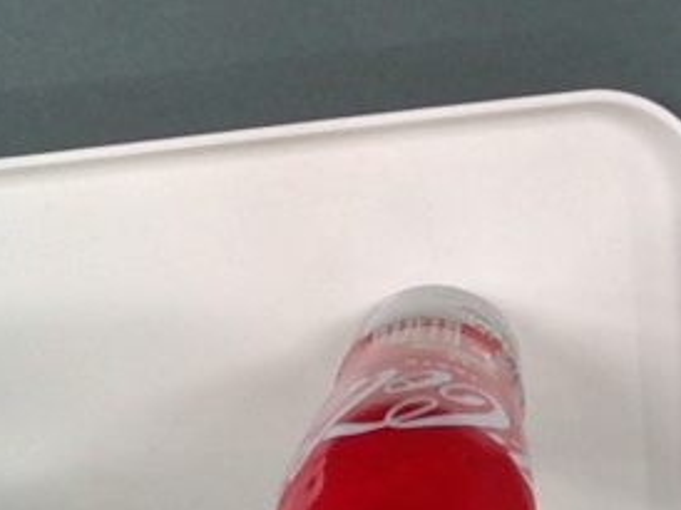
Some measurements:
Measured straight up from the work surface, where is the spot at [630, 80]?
0.0 centimetres
